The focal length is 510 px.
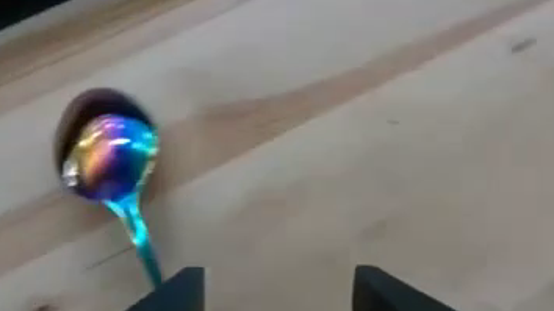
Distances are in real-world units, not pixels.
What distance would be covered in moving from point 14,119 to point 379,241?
5.35 inches

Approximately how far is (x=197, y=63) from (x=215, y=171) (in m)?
0.045

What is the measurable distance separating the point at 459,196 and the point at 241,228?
7.4 centimetres

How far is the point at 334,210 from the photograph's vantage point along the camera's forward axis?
17.1cm

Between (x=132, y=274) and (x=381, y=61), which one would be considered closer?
(x=132, y=274)

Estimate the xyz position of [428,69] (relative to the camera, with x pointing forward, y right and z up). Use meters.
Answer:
(0.197, 0.056, 0.032)

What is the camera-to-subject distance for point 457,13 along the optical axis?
0.210 m

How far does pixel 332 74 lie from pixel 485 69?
58mm

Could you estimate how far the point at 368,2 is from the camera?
210 mm

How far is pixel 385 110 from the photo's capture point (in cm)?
18.9

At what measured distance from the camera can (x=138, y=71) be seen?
19.1cm

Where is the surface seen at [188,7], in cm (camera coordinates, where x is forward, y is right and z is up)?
(20.5, -3.5, 5.9)

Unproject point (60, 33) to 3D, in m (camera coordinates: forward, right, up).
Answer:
(0.197, -0.085, 0.048)

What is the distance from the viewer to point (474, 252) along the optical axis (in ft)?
0.547

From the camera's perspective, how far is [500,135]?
0.612ft

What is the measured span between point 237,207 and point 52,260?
0.063 meters

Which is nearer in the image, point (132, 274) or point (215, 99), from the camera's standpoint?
point (132, 274)

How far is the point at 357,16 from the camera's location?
0.678 ft

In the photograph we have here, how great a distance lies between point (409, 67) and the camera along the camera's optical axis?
0.647 ft

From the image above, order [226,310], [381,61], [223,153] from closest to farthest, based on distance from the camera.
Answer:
[226,310] → [223,153] → [381,61]

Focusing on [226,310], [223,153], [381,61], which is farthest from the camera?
[381,61]

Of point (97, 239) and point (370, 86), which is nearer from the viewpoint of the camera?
point (97, 239)

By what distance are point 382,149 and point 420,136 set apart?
0.048 feet
